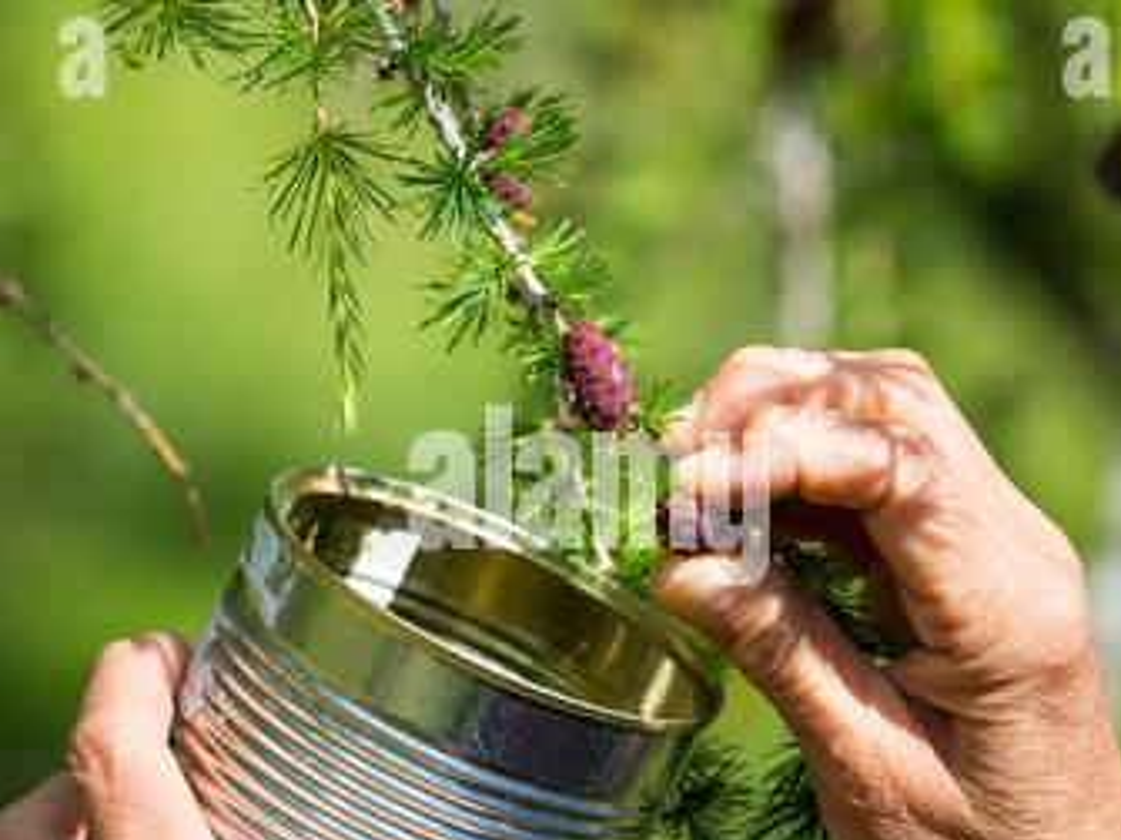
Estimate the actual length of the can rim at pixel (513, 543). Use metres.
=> Around 0.102 metres
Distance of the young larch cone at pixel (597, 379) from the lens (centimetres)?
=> Around 67.7 centimetres
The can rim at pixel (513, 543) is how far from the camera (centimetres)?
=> Around 71.2 centimetres
